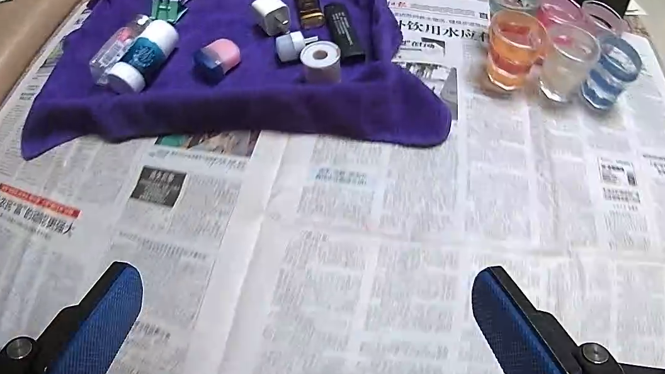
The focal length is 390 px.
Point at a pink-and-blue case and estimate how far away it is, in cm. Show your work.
Pixel: (217, 60)
Opposite edges: (198, 74), (235, 44)
Size in the image = sqrt((235 - 198)**2 + (74 - 44)**2) = 48 px
True size ~ 4.2 cm
Distance = focal length * true size / size in the image = 390 * 4.2 / 48 = 34.1 cm
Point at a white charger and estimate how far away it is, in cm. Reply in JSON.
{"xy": [269, 13], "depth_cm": 33.2}
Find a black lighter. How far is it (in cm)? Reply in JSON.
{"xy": [344, 31], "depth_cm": 32.8}
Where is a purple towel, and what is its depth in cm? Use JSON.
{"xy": [231, 104], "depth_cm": 27.7}
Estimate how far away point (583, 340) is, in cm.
17.7
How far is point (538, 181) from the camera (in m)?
0.243
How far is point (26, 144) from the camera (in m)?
0.322
